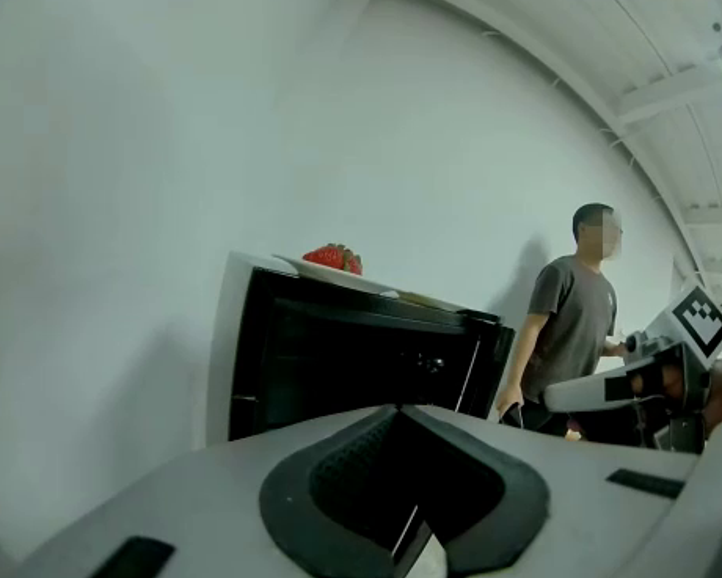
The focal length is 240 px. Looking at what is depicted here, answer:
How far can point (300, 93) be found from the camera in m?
0.810

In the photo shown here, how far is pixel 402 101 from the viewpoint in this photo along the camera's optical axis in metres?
0.895

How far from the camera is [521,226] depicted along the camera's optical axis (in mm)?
1064

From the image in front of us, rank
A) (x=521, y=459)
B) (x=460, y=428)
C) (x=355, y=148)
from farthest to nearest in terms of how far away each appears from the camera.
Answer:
(x=355, y=148) > (x=460, y=428) > (x=521, y=459)

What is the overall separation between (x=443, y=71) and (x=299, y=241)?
3.705 ft

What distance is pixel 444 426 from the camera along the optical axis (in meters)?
0.080

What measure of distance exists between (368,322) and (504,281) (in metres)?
1.114

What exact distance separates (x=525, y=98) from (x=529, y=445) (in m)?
1.798

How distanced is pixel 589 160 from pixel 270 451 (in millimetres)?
2212

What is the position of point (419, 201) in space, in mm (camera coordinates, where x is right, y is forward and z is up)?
(247, 960, 378)

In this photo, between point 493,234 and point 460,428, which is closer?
point 460,428

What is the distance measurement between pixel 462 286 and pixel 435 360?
2.437ft

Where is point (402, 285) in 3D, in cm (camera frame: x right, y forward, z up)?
(17.6, 99.3, 1.7)

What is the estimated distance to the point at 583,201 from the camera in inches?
44.44

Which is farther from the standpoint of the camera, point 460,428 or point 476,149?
point 476,149

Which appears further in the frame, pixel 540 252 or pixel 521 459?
pixel 540 252

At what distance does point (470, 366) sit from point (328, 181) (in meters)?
0.817

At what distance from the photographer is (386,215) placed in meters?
0.944

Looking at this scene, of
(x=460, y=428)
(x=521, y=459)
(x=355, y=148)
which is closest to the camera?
(x=521, y=459)

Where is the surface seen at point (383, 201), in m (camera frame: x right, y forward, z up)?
(0.088, 0.935, 0.359)

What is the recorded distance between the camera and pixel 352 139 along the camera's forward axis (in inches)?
34.69

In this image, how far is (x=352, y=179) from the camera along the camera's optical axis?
90.2 centimetres

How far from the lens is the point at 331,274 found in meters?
0.199
